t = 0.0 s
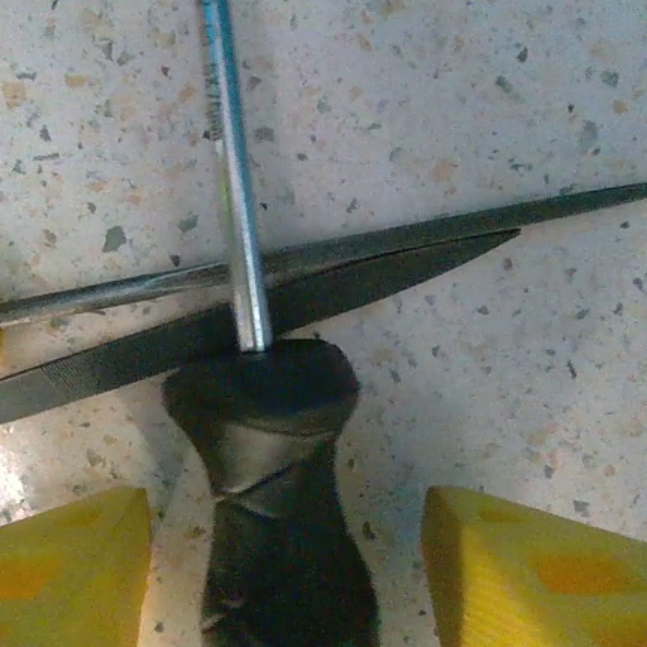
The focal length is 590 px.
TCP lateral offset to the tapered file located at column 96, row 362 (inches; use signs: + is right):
-1.2
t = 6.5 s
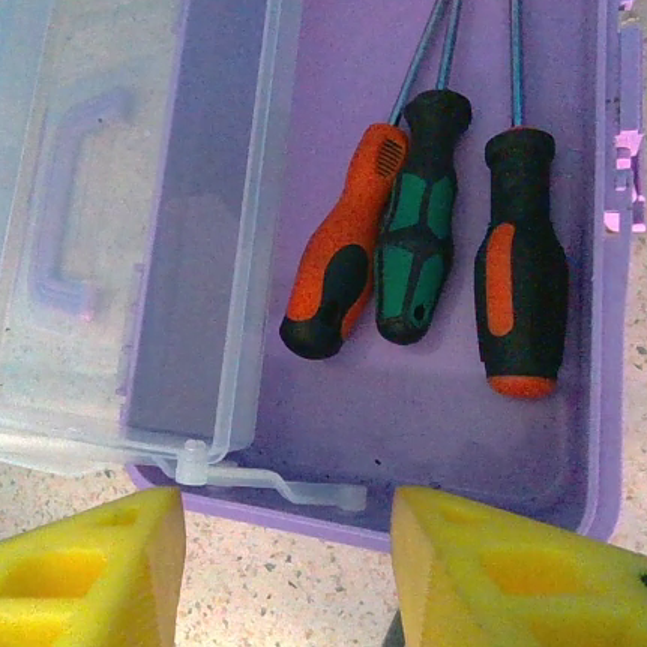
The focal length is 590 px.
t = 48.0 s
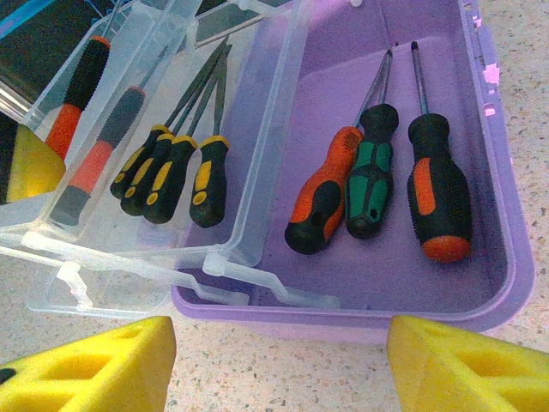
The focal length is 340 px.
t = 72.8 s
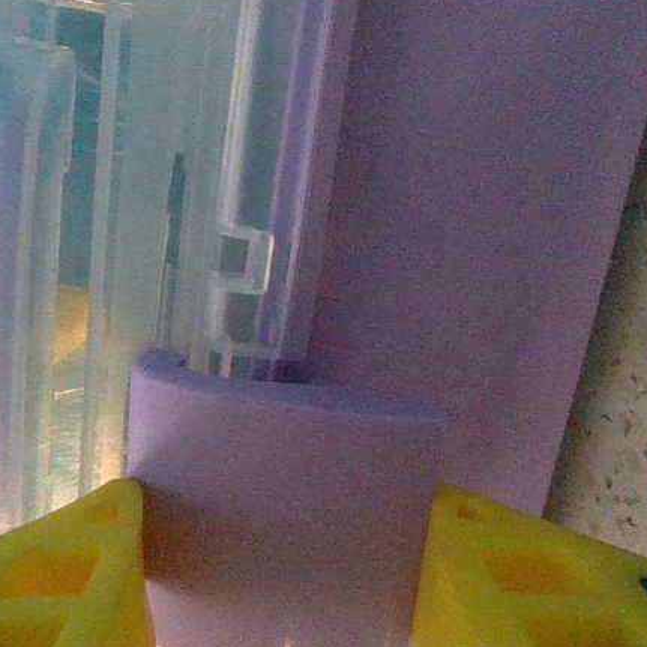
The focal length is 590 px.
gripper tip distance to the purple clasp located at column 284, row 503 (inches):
0.5
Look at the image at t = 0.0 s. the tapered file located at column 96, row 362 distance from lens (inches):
3.6
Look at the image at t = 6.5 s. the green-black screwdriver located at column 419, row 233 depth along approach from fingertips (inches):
5.4
